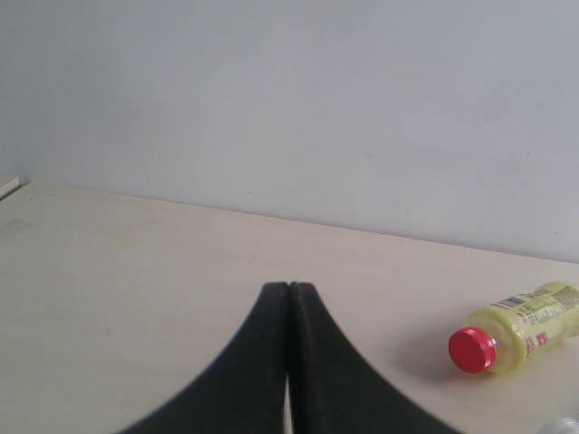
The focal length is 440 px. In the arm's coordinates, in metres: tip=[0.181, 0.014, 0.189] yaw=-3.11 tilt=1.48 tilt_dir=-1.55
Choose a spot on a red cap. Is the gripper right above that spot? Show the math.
Red cap: pixel (471, 347)
Where the gripper would land: below the image
Gap right in the image ≈ 0.203 m
Gap up in the image ≈ 0.228 m
Image right, in the arm's axes = (cos(yaw), sin(yaw)) = (cos(-3.11), sin(-3.11)) = (-1.000, -0.032)
Image up, in the arm's axes = (-sin(yaw), cos(yaw)) = (0.032, -1.000)
Move = gap right × image right + gap up × image up = 0.203 × (-1.000, -0.032) + 0.228 × (0.032, -1.000) = (-0.196, -0.234) m
New position = tip + move = (0.181, 0.014) + (-0.196, -0.234) = (-0.015, -0.220) m
Length of the move = √((-0.196)² + (-0.234)²) = 0.305 m
Lined up (within 0.02 m)? 0.305 ≥ 0.02, so no
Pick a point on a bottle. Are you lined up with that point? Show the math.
Bottle: pixel (521, 325)
Where the gripper would land: below the image
Gap right in the image ≈ 0.256 m
Gap up in the image ≈ 0.248 m
Image right, in the arm's axes = (cos(yaw), sin(yaw)) = (cos(-3.11), sin(-3.11)) = (-1.000, -0.032)
Image up, in the arm's axes = (-sin(yaw), cos(yaw)) = (0.032, -1.000)
Move = gap right × image right + gap up × image up = 0.256 × (-1.000, -0.032) + 0.248 × (0.032, -1.000) = (-0.248, -0.256) m
New position = tip + move = (0.181, 0.014) + (-0.248, -0.256) = (-0.067, -0.242) m
Length of the move = √((-0.248)² + (-0.256)²) = 0.356 m
Lined up (within 0.02 m)? 0.356 ≥ 0.02, so no
